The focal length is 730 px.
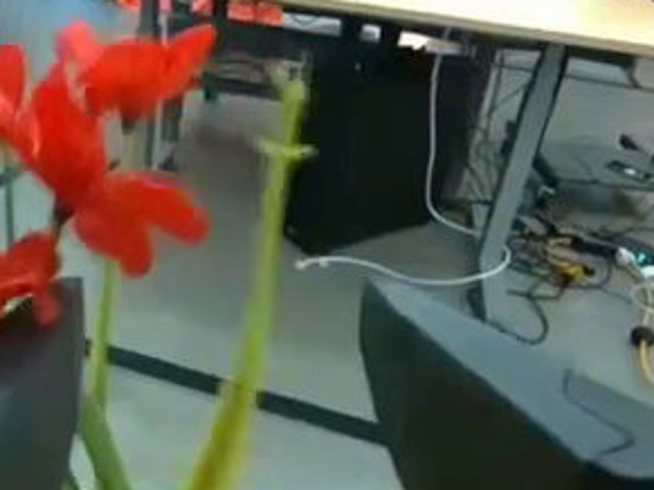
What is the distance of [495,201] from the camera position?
2.413 m

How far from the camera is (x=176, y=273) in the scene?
7.144 feet

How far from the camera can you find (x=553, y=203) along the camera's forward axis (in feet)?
9.883

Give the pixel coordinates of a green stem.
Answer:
(255, 336)

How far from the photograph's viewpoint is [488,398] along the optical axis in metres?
0.079

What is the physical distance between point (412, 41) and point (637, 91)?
7.402 ft

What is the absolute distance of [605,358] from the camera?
222.0 cm

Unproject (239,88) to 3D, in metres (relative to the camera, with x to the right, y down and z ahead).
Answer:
(-0.357, -0.634, 2.923)

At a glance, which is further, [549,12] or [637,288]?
[637,288]

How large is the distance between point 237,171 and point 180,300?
0.879 meters

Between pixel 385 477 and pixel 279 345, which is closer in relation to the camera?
pixel 385 477

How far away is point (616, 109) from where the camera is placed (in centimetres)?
392.1

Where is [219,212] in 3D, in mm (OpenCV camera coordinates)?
(-380, -114, 2534)

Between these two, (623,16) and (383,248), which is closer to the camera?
(623,16)

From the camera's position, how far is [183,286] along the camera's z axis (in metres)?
2.127

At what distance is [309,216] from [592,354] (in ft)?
2.898

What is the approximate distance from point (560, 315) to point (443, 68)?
82.6 cm

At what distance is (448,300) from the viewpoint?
7.629 feet
